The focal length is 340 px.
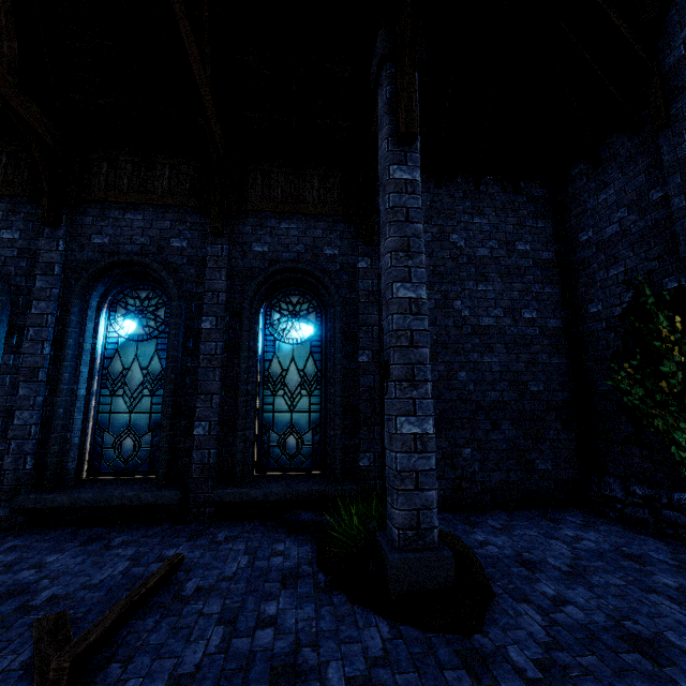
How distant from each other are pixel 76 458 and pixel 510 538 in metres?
7.32

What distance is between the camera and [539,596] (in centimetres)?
367

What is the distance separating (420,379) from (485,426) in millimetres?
3678

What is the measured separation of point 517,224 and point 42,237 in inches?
380

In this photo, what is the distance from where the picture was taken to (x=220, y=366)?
6379mm

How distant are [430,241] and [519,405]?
3.89 metres

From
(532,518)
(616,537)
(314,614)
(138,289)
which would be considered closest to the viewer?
(314,614)

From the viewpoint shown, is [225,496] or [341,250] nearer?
[225,496]

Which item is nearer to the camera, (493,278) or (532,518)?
(532,518)

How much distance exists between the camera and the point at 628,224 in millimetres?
6199

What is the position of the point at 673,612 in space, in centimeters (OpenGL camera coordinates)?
(326, -266, -338)

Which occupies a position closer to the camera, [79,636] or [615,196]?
[79,636]

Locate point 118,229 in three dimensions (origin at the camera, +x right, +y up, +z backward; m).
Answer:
(-4.36, 2.19, -6.65)

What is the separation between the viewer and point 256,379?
6762 millimetres

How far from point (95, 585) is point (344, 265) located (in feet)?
20.0

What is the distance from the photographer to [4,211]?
6.46 metres

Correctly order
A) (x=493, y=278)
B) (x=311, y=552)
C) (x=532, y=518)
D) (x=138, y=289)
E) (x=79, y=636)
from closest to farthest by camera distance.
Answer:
(x=79, y=636) < (x=311, y=552) < (x=532, y=518) < (x=138, y=289) < (x=493, y=278)

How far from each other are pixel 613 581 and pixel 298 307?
6.28 metres

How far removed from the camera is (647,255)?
584 centimetres

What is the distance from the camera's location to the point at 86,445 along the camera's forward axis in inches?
245

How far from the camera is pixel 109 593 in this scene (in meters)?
3.73

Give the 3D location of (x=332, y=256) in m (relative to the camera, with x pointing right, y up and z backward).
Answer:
(-0.21, 1.78, -7.08)

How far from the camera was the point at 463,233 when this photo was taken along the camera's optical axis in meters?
7.53
